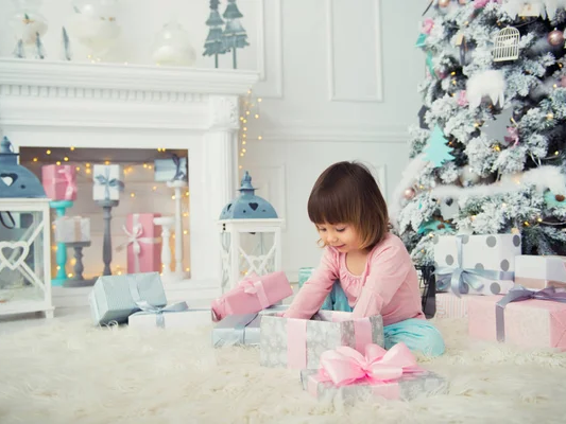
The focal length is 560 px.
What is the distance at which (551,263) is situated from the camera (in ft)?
6.12

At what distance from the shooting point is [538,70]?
242 centimetres

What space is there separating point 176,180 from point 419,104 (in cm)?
179

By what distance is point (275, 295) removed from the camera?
2.04m

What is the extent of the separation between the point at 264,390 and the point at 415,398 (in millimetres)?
292

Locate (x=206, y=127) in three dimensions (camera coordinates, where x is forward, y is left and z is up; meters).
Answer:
(3.14, 0.43, 0.47)

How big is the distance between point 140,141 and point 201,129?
0.34 metres

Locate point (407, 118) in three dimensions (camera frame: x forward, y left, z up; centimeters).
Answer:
(385, -85, 65)

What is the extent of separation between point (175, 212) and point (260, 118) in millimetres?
855

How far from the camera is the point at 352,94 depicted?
3744 mm

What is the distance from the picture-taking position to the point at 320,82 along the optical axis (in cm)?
368

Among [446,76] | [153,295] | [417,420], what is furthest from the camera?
[446,76]

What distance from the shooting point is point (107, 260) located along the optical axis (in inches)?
119

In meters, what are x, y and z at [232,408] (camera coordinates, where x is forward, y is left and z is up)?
(1.02, 0.09, -0.36)

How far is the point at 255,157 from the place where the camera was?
354cm

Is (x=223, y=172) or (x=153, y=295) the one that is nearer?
(x=153, y=295)

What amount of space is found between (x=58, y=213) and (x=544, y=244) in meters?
2.36

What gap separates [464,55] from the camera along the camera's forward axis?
2668 mm

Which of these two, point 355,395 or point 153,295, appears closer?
point 355,395

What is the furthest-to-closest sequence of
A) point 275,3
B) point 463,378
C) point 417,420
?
1. point 275,3
2. point 463,378
3. point 417,420

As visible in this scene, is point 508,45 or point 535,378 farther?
point 508,45

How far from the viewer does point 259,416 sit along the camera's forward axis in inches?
38.7

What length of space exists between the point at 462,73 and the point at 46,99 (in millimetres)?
2116
